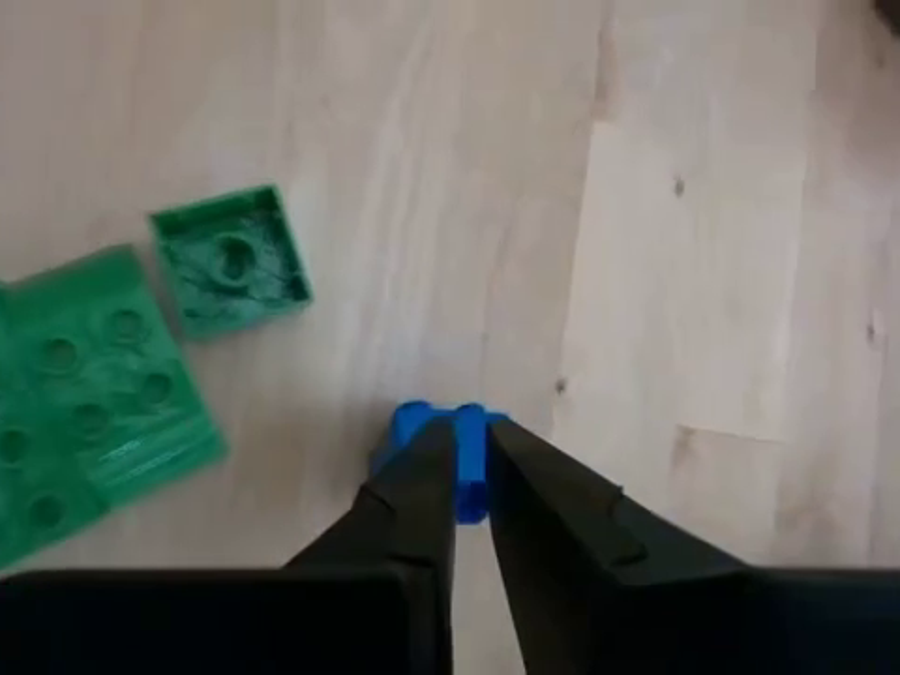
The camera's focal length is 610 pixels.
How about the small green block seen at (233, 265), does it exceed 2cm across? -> yes
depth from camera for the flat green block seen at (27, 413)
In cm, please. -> about 13.5cm
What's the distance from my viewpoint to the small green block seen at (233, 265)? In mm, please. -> about 152mm
